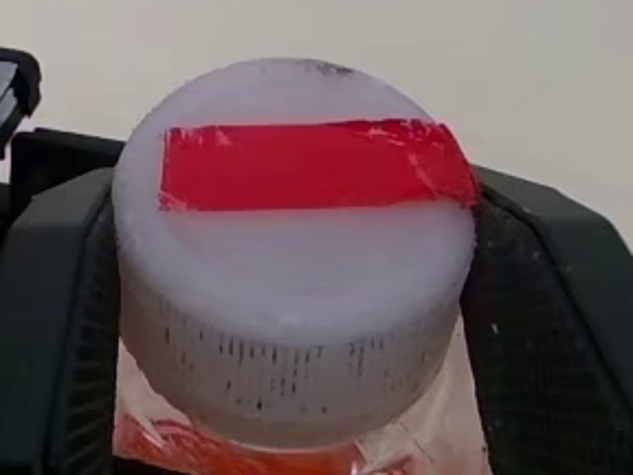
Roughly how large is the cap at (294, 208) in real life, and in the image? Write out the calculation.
Physical span ≈ 4.3 cm
Endpoints: (294, 60), (294, 447)
Apparent span = 447 − 60 = 387 px
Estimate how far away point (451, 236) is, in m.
0.087
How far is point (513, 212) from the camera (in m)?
0.084
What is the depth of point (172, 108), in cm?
9.9
